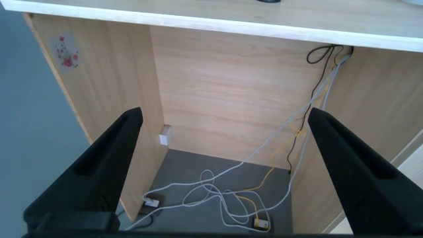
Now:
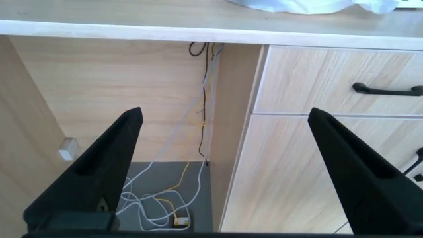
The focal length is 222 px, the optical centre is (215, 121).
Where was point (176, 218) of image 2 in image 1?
[257, 219]
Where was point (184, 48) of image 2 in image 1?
[301, 55]
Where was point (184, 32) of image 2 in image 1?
out of view
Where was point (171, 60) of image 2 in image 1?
[287, 65]
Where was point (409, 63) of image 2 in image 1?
out of view
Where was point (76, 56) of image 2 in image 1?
[200, 53]
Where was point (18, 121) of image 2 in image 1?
[142, 105]
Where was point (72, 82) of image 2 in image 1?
[187, 76]
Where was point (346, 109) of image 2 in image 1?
out of view
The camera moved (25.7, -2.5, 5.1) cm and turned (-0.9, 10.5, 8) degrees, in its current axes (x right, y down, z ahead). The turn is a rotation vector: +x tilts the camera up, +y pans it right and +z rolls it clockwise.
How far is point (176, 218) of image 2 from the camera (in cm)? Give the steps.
In image 1: (257, 219)
Lens distortion: small
Without the rotation = (257, 219) rotated by (0.9, -10.5, -8) degrees = (228, 209)
Shift in x = 228 - 176 = 52 px
Pixels from centre = 228 - 215 = 13 px
Depth = (focal length × move right - pixels from centre × move ahead) / shift = (222 × 25.7 - 13 × 5.1) / 52 = (5705.4 - 66.3) / 52 = 5639.1 / 52 = 108.4 cm
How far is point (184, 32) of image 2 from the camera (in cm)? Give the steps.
In image 1: out of view, so can't triangulate
Depth ≈ 28.2 cm
